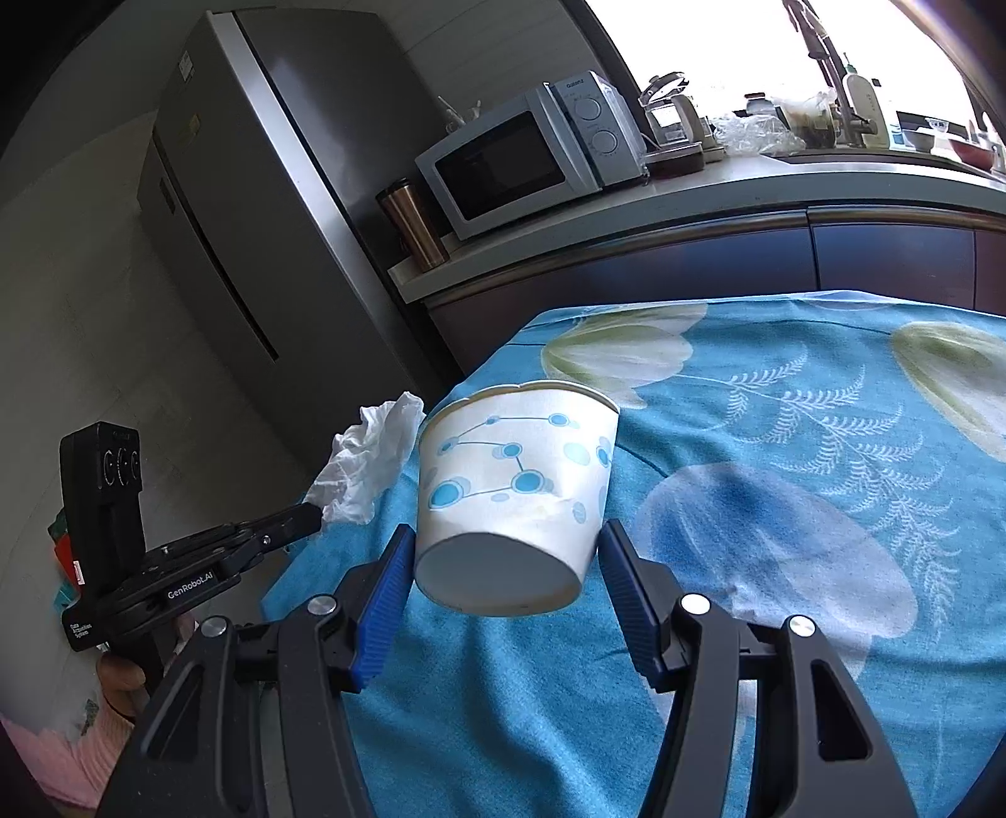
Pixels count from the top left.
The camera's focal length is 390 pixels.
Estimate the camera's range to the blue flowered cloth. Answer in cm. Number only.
15.6
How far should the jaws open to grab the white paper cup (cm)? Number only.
6.0
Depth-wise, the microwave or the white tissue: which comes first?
white tissue
